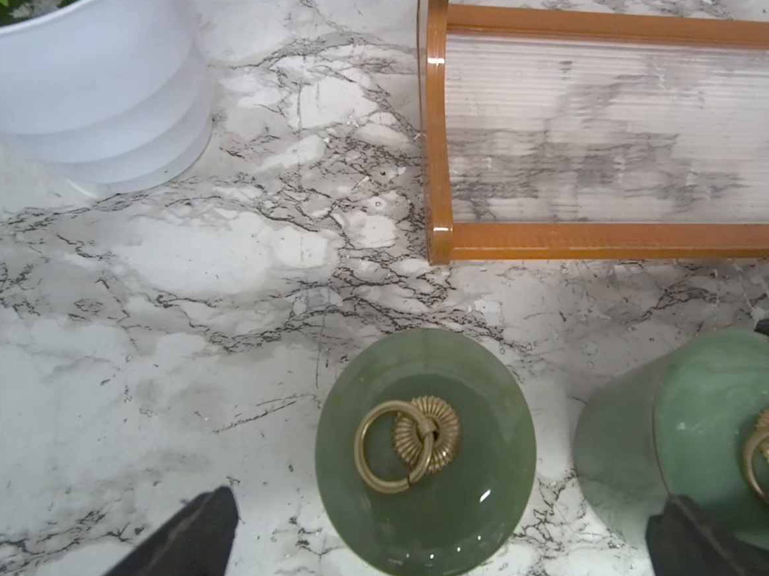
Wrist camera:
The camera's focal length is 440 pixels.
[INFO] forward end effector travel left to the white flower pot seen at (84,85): 13.1 cm
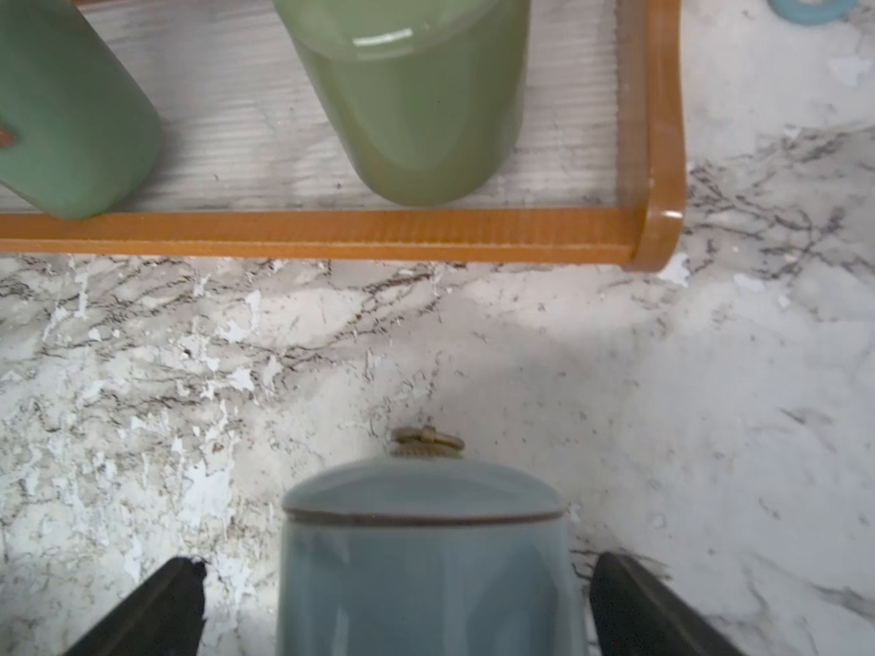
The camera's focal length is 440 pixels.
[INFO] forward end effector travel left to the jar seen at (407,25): 6.8 cm
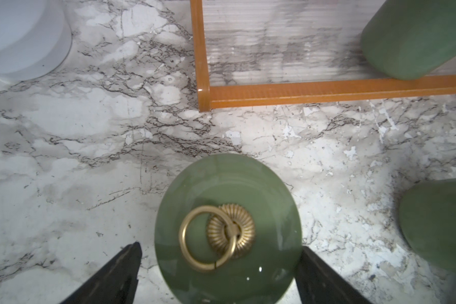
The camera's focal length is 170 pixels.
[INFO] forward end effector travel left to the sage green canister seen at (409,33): 11.3 cm
